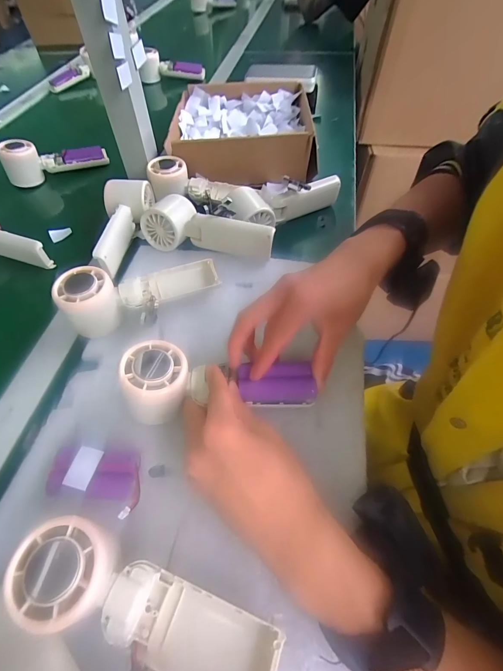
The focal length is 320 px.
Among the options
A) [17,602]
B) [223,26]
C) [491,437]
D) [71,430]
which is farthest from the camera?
[223,26]

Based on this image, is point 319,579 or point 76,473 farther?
point 76,473

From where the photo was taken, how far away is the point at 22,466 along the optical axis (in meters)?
0.258

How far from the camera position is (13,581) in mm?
172

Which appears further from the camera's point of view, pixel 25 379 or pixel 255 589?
pixel 25 379

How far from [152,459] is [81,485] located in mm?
56

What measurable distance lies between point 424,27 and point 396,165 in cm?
22.0

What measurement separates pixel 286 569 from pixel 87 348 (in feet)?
0.874

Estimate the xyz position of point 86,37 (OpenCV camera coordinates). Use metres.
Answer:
(-0.187, -0.336, 0.356)

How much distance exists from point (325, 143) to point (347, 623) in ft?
2.218

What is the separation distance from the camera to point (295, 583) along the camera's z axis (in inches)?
7.36

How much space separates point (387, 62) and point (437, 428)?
70.7 centimetres

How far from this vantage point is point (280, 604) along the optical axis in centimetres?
21.4

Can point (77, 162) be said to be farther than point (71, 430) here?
Yes

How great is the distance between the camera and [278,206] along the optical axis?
1.385ft

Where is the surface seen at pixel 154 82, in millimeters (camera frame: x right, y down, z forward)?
(-238, -610, 770)

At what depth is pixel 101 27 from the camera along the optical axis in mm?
327

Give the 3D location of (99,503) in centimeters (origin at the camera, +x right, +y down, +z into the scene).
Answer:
(-11.8, 13.0, 23.8)

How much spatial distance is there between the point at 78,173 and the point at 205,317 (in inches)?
15.99

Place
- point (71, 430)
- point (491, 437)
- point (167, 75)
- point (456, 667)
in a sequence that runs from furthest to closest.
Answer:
point (167, 75) → point (71, 430) → point (491, 437) → point (456, 667)

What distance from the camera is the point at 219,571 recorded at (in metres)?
0.224

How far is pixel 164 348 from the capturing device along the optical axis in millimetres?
268

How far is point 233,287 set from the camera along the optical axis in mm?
374
